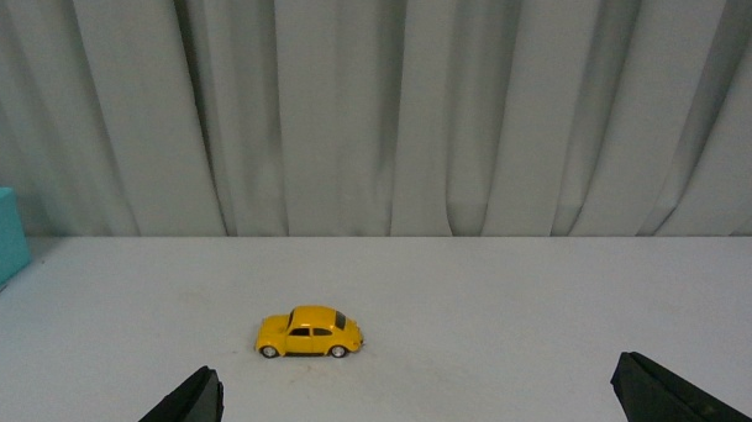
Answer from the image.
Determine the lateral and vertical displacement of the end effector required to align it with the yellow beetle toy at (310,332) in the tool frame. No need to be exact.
2 in left and 9 in down.
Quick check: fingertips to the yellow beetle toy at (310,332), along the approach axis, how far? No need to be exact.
12 in.
